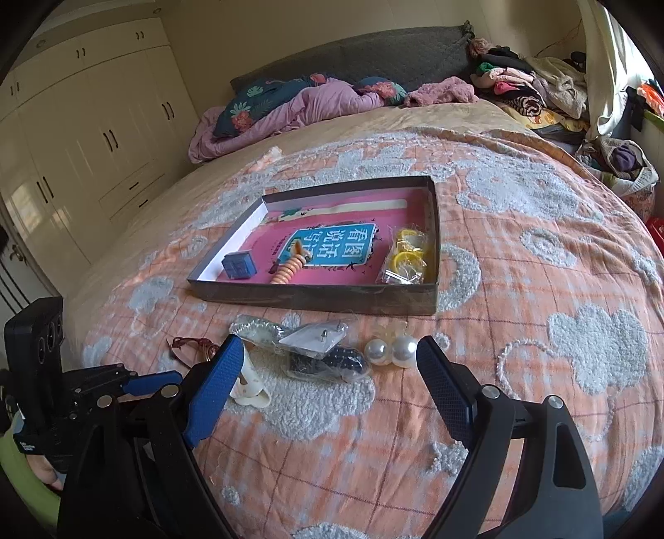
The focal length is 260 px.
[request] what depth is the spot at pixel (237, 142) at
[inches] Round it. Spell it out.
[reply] fifty-six inches
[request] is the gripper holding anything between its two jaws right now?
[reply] No, nothing is clamped between the jaws.
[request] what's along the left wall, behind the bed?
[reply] It's a big built-in wardrobe with pale doors and dark handles.
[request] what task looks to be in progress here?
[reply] Sorting small items into a box
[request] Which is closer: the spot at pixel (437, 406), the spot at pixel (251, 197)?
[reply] the spot at pixel (437, 406)
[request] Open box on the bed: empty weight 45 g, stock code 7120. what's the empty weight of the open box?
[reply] The open box weighs 45 g empty.
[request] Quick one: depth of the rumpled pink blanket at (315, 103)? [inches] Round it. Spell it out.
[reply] fifty inches
